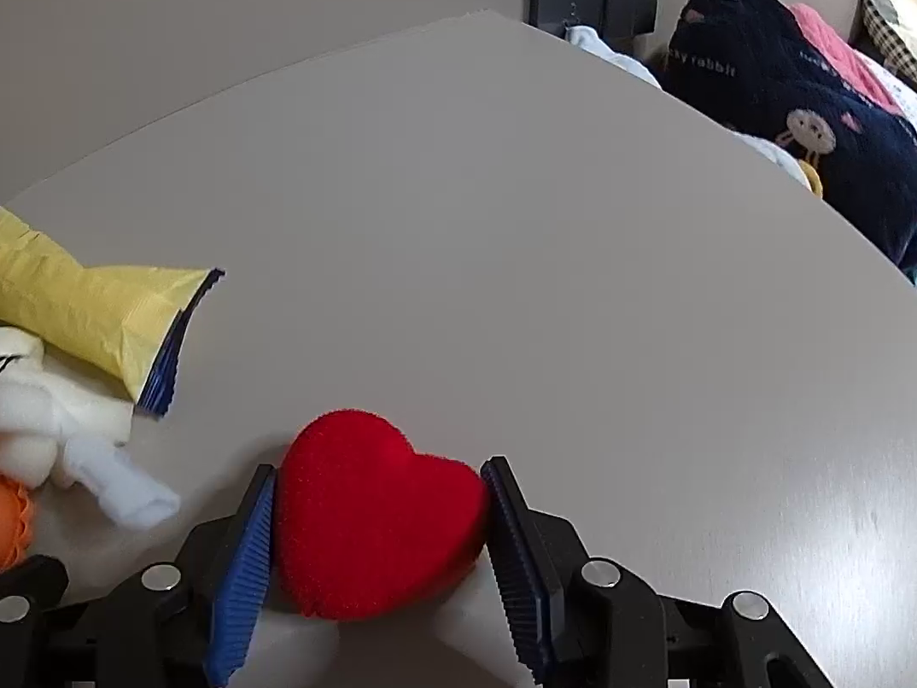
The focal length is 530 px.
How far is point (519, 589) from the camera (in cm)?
8.3
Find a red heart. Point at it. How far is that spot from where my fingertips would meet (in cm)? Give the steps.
Where the fingertips would meet: at (385, 490), depth ≈ 12.9 cm
Red heart: at (376, 526), depth ≈ 10.0 cm
Forward = object depth - fingertip depth = 10.0 - 12.9 = -2.9 cm
Right of the fingertips ≈ -0.2 cm
Down from the fingertips ≈ -0.1 cm
Distance = √(forward² + right² + down²) = √((-2.9)² + (-0.2)² + (-0.1)²) = 2.9 cm
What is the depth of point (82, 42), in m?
0.20
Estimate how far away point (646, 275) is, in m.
0.16
